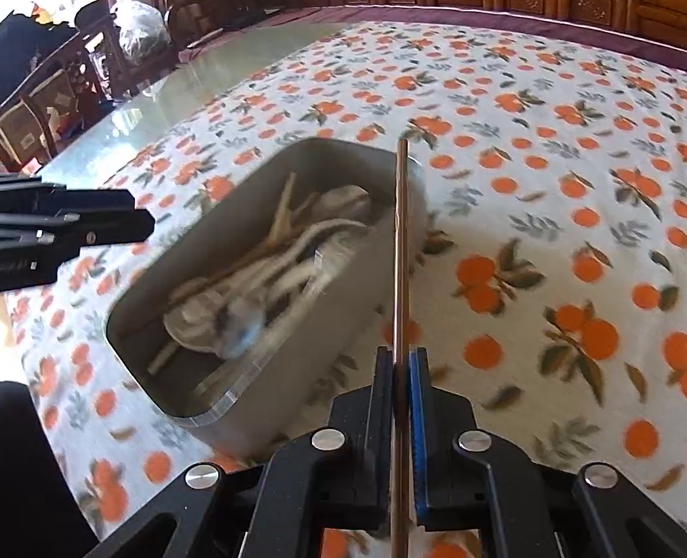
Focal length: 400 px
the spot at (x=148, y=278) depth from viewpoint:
9.6 inches
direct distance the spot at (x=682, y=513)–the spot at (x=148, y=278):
13.3 inches
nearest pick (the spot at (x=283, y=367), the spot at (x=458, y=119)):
The spot at (x=283, y=367)
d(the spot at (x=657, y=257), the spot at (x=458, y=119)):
9.5 inches
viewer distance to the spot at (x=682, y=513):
4.7 inches
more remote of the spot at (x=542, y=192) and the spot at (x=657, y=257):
The spot at (x=542, y=192)
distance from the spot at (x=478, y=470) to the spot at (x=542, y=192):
10.6 inches
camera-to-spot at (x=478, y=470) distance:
2.8 inches
